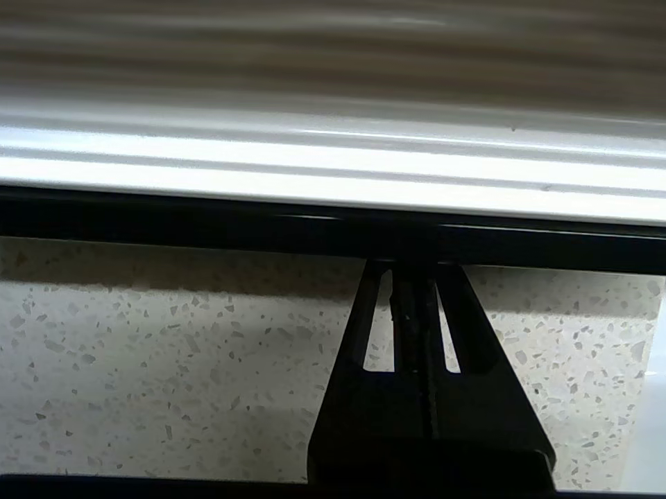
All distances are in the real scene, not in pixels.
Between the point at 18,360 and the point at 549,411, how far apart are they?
7.73 inches

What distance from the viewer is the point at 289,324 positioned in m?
0.160

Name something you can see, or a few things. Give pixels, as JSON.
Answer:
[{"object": "pale top panel", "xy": [343, 174]}]

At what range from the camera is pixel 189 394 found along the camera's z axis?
0.170 m

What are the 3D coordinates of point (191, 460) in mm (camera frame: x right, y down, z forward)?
(-54, 81, 176)

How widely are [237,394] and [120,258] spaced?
63 millimetres

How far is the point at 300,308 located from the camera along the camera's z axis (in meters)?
0.159

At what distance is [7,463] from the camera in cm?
18.1

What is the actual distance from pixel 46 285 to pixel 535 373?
0.175 metres

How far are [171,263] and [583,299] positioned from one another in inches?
5.65

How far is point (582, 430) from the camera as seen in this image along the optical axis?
0.537 ft

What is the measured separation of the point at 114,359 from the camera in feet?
0.552

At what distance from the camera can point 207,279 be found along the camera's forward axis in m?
0.159

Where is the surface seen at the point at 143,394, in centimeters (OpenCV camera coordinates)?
(-6.9, 5.3, 17.1)

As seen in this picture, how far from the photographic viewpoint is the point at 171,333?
165 millimetres
